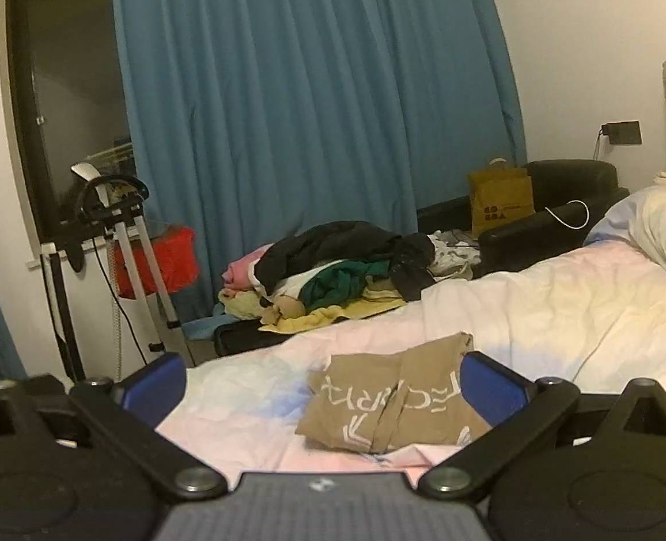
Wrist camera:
estimated depth of the point at (606, 167):
1.39 m.
the point at (409, 221) ↔ the point at (88, 529) distance:
1.82 m.
farther from camera (the point at (88, 529) vs the point at (177, 300)):
The point at (177, 300).
the point at (402, 166) camera distance:
1.76 m.
depth of the point at (282, 468):
0.48 m.
the point at (409, 221) depth value:
1.81 m.
